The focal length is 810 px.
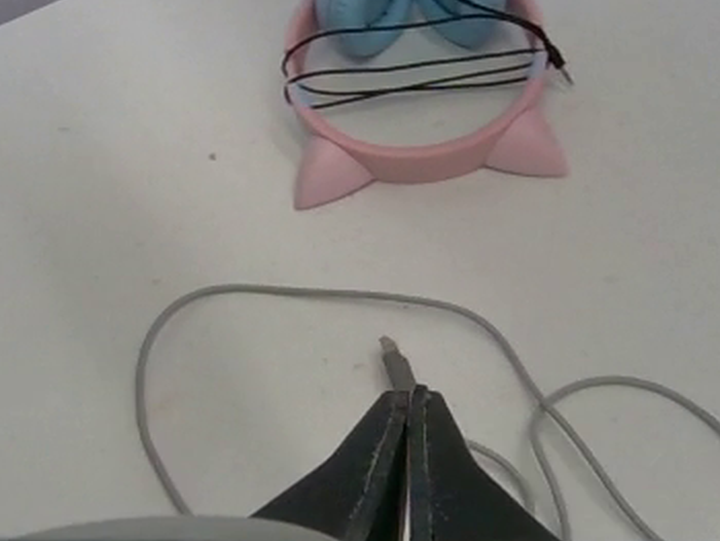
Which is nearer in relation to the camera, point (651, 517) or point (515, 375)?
point (651, 517)

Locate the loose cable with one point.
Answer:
(280,295)

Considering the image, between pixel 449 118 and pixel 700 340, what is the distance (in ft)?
0.75

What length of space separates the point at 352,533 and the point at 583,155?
462mm

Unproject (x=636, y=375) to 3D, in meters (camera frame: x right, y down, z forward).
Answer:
(0.146, 0.055, 0.410)

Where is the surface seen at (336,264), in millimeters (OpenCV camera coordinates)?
(-13, -3, 488)

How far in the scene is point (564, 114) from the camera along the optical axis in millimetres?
534

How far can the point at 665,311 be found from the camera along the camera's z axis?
43.0 cm

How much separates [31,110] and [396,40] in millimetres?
271

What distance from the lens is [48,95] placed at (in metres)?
0.63

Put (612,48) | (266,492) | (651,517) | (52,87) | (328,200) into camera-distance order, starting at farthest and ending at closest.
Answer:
1. (52,87)
2. (612,48)
3. (328,200)
4. (266,492)
5. (651,517)

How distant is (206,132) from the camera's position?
57.8cm

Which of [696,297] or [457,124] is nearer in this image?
[696,297]

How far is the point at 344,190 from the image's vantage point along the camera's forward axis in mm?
516

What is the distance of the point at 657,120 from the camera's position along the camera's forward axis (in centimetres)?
51.9

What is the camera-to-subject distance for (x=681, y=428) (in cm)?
38.8

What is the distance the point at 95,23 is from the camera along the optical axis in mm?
676

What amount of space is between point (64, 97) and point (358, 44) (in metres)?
0.22
